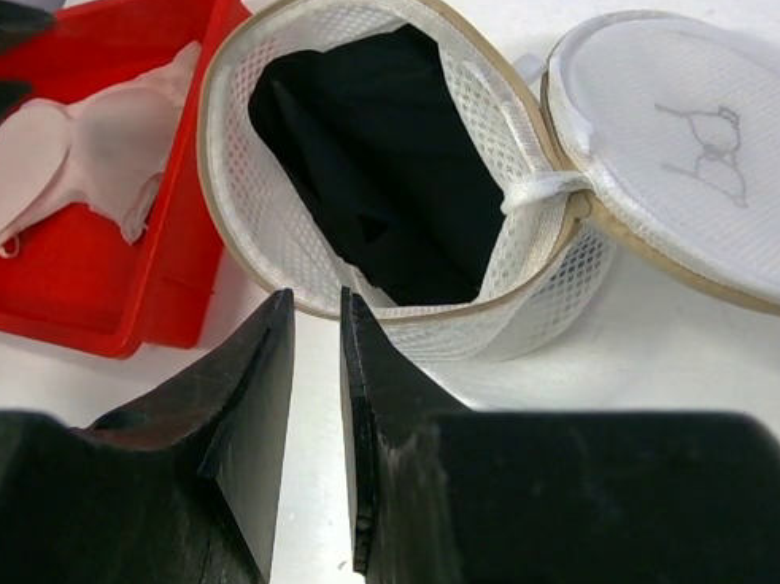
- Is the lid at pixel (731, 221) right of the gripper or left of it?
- Looks like right.
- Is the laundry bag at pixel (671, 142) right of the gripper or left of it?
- Looks like right.
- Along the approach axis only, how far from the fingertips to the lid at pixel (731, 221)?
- 0.068 m.
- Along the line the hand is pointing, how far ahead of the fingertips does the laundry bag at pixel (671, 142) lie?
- 0.107 m in the pointing direction.
